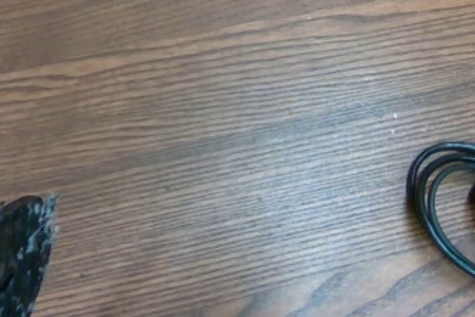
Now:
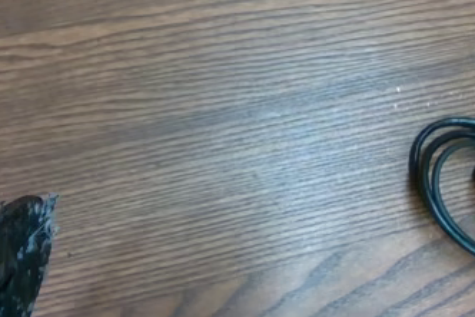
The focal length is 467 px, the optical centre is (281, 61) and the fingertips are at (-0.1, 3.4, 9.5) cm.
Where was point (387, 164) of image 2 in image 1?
[385, 187]
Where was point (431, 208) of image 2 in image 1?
[428, 230]
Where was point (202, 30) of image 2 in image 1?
[210, 61]
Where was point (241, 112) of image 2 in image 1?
[246, 138]
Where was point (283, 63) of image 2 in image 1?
[286, 92]
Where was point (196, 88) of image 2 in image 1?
[204, 115]
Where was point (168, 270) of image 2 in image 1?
[176, 290]
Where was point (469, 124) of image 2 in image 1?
[464, 148]
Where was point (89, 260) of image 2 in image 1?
[101, 281]
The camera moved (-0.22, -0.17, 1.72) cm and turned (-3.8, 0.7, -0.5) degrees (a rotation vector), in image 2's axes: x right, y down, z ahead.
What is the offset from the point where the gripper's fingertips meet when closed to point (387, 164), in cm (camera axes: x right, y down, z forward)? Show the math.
Same point in image 1: (385, 187)
Lens distortion: small
Without the rotation = (385, 187) rotated by (3.8, -0.7, 0.5) degrees = (377, 155)
Parallax in x = 377 - 387 = -10 px
Pixels from centre = 377 - 281 = 96 px
Depth = (focal length · move right - pixels from centre · move ahead) / parallax = (467 · (-0.22) - 96 · 1.72) / (-10) = (-102.74 - 165.12) / (-10) = -267.86 / (-10) = 26.8 cm
Right of the camera = (x - centre x) · depth / focal length = (387 - 281) · 26.8 / 467 = 6.1 cm
Down from the camera = (y - centre y) · depth / focal length = (164 - 61) · 26.8 / 467 = 5.9 cm
Offset = (right, down, depth) - fingertips = (6.1, 5.9, 26.8) - (-0.1, 3.4, 9.5) = (6.2, 2.5, 17.3) cm
Would the fingertips close on that exact spot? no
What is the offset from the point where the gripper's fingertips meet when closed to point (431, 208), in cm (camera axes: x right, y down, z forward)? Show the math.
Same point in image 1: (428, 230)
Lens distortion: small
Without the rotation = (428, 230) rotated by (3.8, -0.7, 0.5) degrees = (417, 196)
Parallax in x = 417 - 431 = -14 px
Pixels from centre = 417 - 281 = 136 px
Depth = (focal length · move right - pixels from centre · move ahead) / parallax = (467 · (-0.22) - 136 · 1.72) / (-14) = (-102.74 - 233.92) / (-14) = -336.66 / (-14) = 24.0 cm
Right of the camera = (x - centre x) · depth / focal length = (431 - 281) · 24.0 / 467 = 7.7 cm
Down from the camera = (y - centre y) · depth / focal length = (208 - 61) · 24.0 / 467 = 7.6 cm
Offset = (right, down, depth) - fingertips = (7.7, 7.6, 24.0) - (-0.1, 3.4, 9.5) = (7.8, 4.2, 14.5) cm
Would the fingertips close on that exact spot? no
